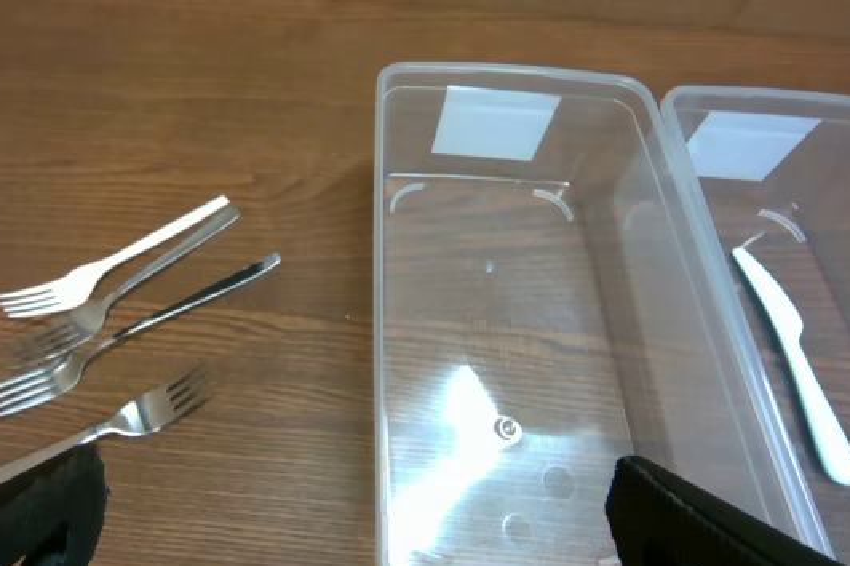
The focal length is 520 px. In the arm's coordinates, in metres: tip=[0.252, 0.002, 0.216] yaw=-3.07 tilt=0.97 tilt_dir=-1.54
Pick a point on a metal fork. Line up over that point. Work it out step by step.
Metal fork: at (178, 398)
Going straight down, the gripper lands at: (331, 545)
Error right in the picture ≈ -0.098 m
Error up in the picture ≈ 0.081 m
Picture right, in the arm's axes = (cos(yaw), sin(yaw)) = (cos(-3.07), sin(-3.07)) = (-0.997, -0.072)
Picture up, in the arm's axes = (-sin(yaw), cos(yaw)) = (0.072, -0.997)
Move = error right × picture right + error up × picture up = -0.098 × (-0.997, -0.072) + 0.081 × (0.072, -0.997) = (0.104, -0.074) m
Target = tip + move = (0.252, 0.002) + (0.104, -0.074) = (0.356, -0.072) m
Distance to move = √(0.104² + (-0.074)²) = 0.128 m
Lined up already (within 0.02 m)? 0.128 ≥ 0.02, so no
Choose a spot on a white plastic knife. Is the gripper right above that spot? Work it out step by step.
White plastic knife: at (839, 461)
Going straight down, the gripper lands at: (331, 545)
Error right in the picture ≈ 0.316 m
Error up in the picture ≈ 0.050 m
Picture right, in the arm's axes = (cos(yaw), sin(yaw)) = (cos(-3.07), sin(-3.07)) = (-0.997, -0.072)
Picture up, in the arm's axes = (-sin(yaw), cos(yaw)) = (0.072, -0.997)
Move = error right × picture right + error up × picture up = 0.316 × (-0.997, -0.072) + 0.050 × (0.072, -0.997) = (-0.311, -0.073) m
Target = tip + move = (0.252, 0.002) + (-0.311, -0.073) = (-0.059, -0.071) m
Distance to move = √((-0.311)² + (-0.073)²) = 0.319 m
Lined up (within 0.02 m)? 0.319 ≥ 0.02, so no
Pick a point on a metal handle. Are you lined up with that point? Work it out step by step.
Metal handle: at (227, 216)
Going straight down, the gripper lands at: (331, 545)
Error right in the picture ≈ -0.087 m
Error up in the picture ≈ 0.223 m
Picture right, in the arm's axes = (cos(yaw), sin(yaw)) = (cos(-3.07), sin(-3.07)) = (-0.997, -0.072)
Picture up, in the arm's axes = (-sin(yaw), cos(yaw)) = (0.072, -0.997)
Move = error right × picture right + error up × picture up = -0.087 × (-0.997, -0.072) + 0.223 × (0.072, -0.997) = (0.103, -0.216) m
Target = tip + move = (0.252, 0.002) + (0.103, -0.216) = (0.355, -0.214) m
Distance to move = √(0.103² + (-0.216)²) = 0.239 m
Lined up (within 0.02 m)? 0.239 ≥ 0.02, so no
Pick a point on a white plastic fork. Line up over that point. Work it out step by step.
White plastic fork: at (61, 294)
Going straight down, the gripper lands at: (331, 545)
Error right in the picture ≈ -0.190 m
Error up in the picture ≈ 0.150 m
Picture right, in the arm's axes = (cos(yaw), sin(yaw)) = (cos(-3.07), sin(-3.07)) = (-0.997, -0.072)
Picture up, in the arm's axes = (-sin(yaw), cos(yaw)) = (0.072, -0.997)
Move = error right × picture right + error up × picture up = -0.190 × (-0.997, -0.072) + 0.150 × (0.072, -0.997) = (0.200, -0.136) m
Target = tip + move = (0.252, 0.002) + (0.200, -0.136) = (0.452, -0.134) m
Distance to move = √(0.200² + (-0.136)²) = 0.242 m
Lined up already (within 0.02 m)? 0.242 ≥ 0.02, so no
